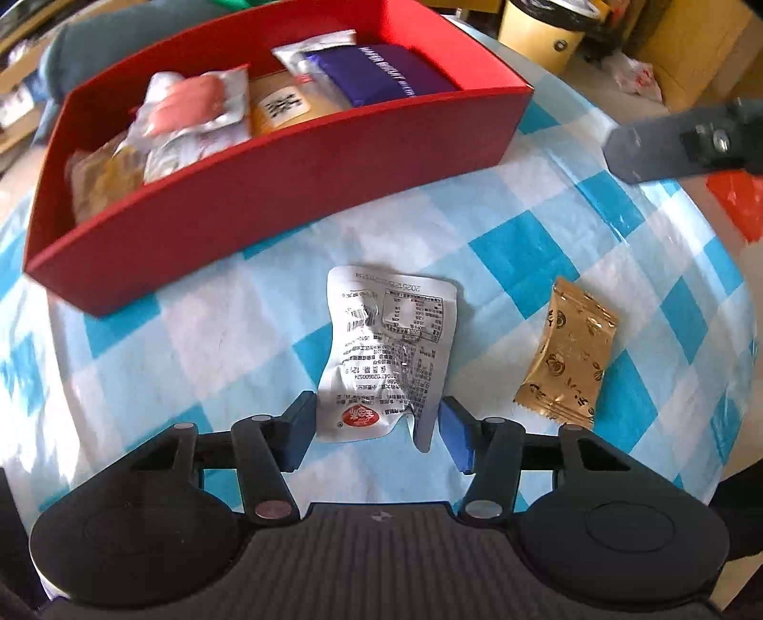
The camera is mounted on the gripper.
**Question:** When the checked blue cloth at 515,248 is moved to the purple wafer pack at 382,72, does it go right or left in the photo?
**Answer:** left

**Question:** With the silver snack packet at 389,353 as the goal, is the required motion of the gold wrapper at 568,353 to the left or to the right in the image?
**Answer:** left

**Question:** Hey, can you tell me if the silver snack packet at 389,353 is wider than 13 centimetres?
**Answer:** no

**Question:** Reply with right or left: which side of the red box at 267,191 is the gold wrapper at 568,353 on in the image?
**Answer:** right

